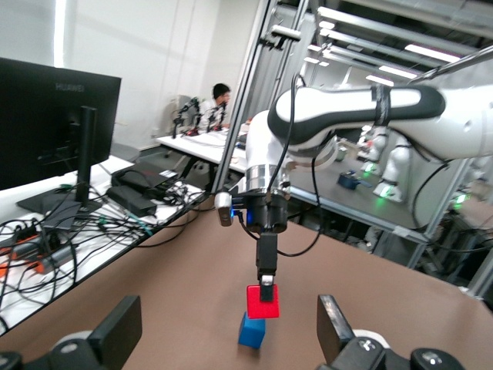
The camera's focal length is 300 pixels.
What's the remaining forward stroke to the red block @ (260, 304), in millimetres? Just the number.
359

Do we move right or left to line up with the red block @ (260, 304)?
right

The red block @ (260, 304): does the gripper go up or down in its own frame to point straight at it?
down

